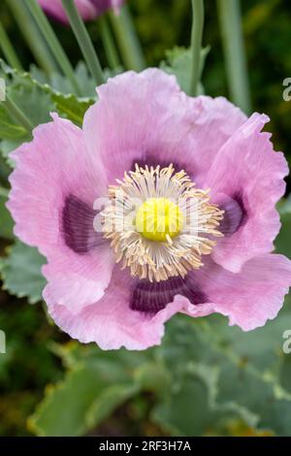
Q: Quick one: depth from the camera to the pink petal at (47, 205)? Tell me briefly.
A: Approximately 401 millimeters.
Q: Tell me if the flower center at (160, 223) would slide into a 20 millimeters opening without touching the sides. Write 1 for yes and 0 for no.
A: 0
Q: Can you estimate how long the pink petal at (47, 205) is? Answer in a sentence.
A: I'd guess 64 millimeters.
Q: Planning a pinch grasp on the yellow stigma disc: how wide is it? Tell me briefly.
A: Maybe 17 millimeters.
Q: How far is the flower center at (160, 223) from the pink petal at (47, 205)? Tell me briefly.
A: About 46 millimeters.
